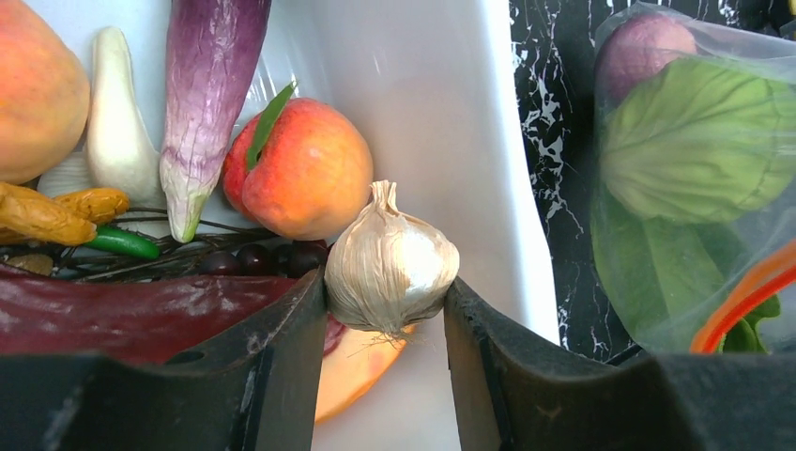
The width of the pale garlic bulb at (393, 257) is 39 millimeters.
From where the picture was taken, the pale garlic bulb at (393, 257) is about 123 millimeters away.
